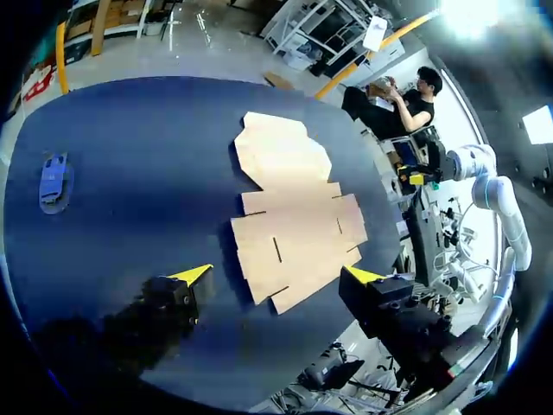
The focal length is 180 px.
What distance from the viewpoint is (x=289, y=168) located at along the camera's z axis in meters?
0.382

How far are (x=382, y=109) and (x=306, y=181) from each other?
134.7 centimetres

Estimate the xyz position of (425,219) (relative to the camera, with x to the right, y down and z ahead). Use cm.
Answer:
(131.5, 14.2, 123.3)

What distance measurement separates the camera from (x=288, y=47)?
2.063 m

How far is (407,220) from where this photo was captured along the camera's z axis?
1124mm

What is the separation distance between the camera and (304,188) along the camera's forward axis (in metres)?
0.390

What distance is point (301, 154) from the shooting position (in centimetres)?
41.9

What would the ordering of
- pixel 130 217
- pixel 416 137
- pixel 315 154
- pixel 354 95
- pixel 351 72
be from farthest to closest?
pixel 416 137, pixel 354 95, pixel 351 72, pixel 315 154, pixel 130 217

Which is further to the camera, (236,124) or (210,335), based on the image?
(236,124)

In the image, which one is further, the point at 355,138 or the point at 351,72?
the point at 351,72

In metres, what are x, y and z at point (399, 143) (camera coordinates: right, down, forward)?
(2.831, -1.402, 3.403)

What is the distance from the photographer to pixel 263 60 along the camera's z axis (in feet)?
6.273

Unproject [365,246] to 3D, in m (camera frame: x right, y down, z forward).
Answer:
(0.251, 0.126, 0.475)

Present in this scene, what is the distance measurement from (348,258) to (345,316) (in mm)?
148

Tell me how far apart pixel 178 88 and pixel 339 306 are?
590 mm

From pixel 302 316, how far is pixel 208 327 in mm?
176

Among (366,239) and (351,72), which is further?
(351,72)

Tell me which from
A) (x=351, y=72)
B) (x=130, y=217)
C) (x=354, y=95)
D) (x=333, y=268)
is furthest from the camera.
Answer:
(x=354, y=95)

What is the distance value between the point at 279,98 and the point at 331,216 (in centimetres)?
34.7

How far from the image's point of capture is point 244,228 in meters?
0.281

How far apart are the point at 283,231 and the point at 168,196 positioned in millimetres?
203

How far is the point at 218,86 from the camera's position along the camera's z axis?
1.124ft

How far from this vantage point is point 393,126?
1.212 m
